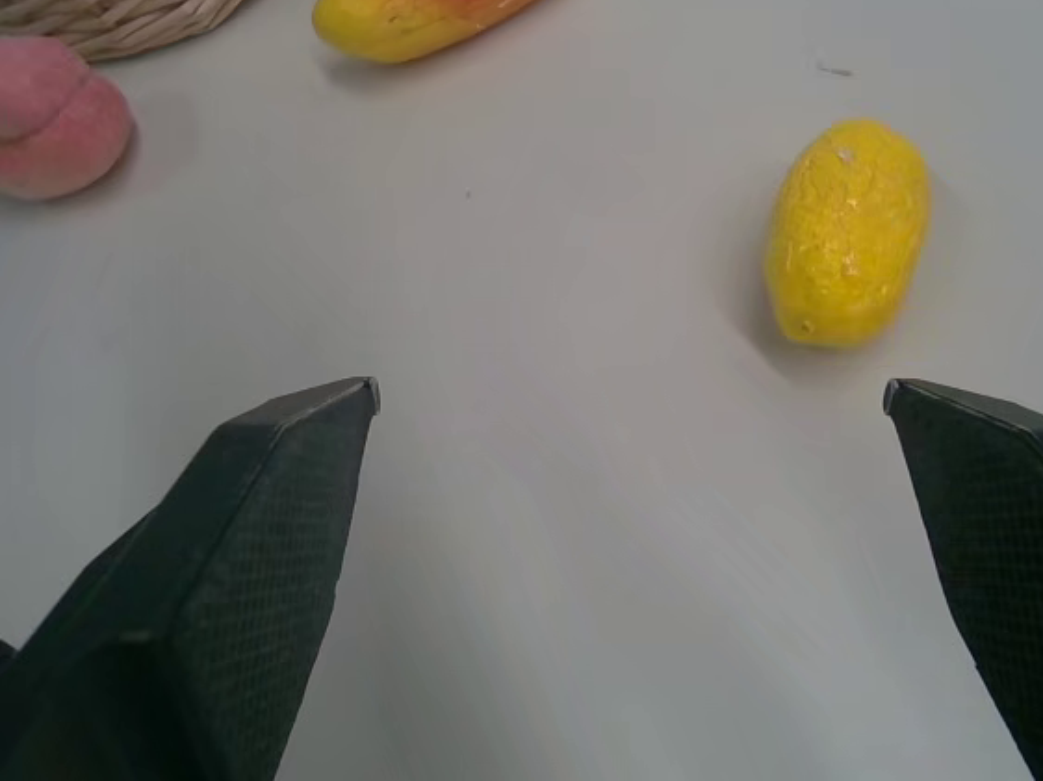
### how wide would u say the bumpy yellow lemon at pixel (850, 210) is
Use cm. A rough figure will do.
4 centimetres

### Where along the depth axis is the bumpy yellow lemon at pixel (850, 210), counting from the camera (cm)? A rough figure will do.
21 centimetres

